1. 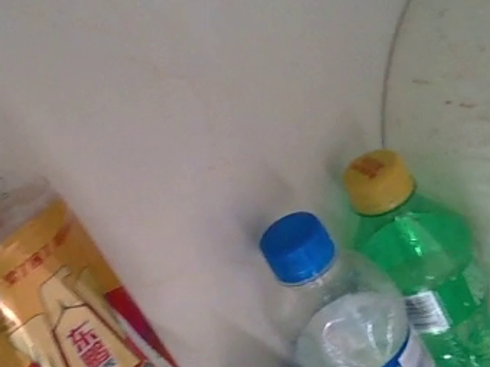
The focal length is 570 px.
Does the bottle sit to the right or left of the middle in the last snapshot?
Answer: right
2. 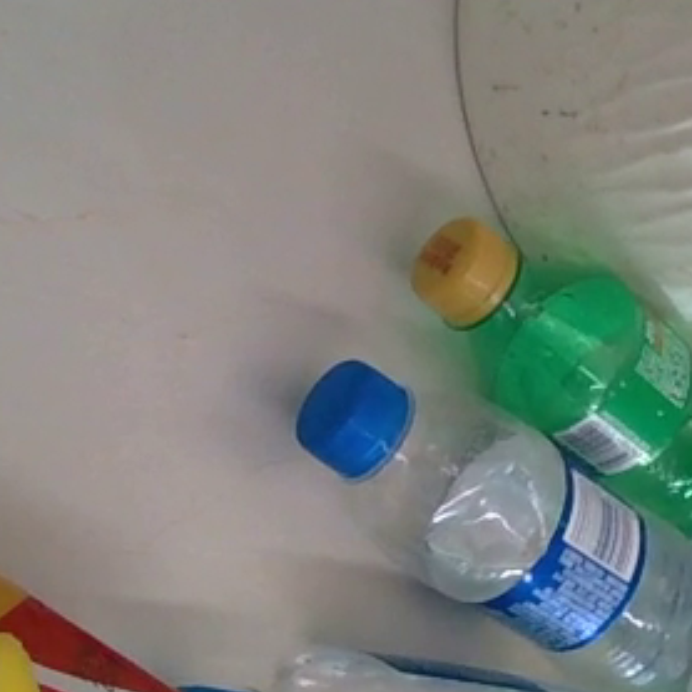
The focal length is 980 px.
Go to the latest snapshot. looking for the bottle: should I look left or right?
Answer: right
